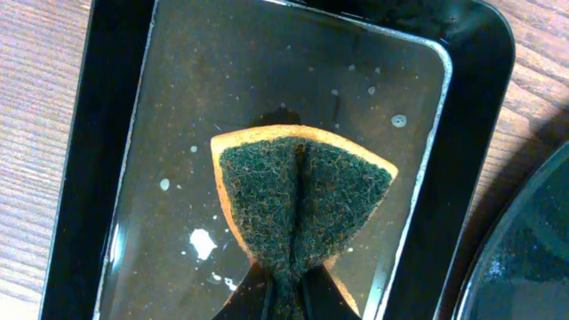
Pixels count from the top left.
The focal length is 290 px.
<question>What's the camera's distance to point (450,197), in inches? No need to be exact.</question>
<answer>6 in or so.</answer>
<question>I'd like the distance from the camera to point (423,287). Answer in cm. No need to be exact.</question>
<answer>15 cm or so.</answer>
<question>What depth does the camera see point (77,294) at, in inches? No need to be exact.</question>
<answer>It's roughly 6 in from the lens.</answer>
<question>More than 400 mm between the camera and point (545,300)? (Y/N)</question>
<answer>N.</answer>
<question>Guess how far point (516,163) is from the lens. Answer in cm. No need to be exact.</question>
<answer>Roughly 18 cm from the viewpoint.</answer>
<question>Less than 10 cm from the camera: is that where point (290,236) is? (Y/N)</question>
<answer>Y.</answer>
